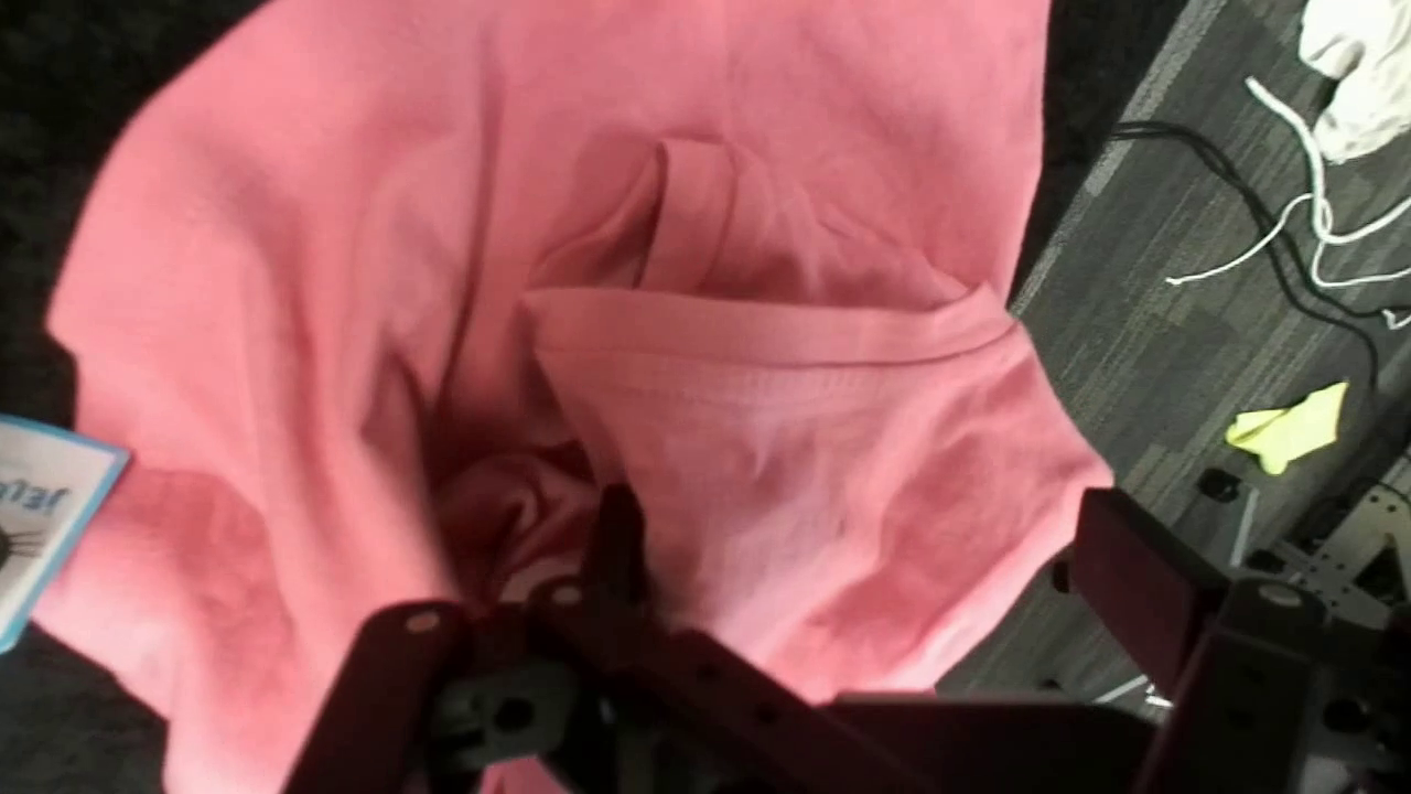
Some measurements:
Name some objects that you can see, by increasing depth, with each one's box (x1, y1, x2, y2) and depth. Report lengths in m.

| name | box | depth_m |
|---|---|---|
| pink t-shirt | [39, 0, 1110, 794] | 0.137 |
| blue and white card | [0, 415, 129, 653] | 0.147 |
| black cable | [1111, 120, 1411, 404] | 1.327 |
| white rope | [1165, 77, 1411, 331] | 1.464 |
| yellow cloth | [1226, 382, 1348, 475] | 1.735 |
| perforated metal bracket | [1270, 483, 1411, 629] | 1.847 |

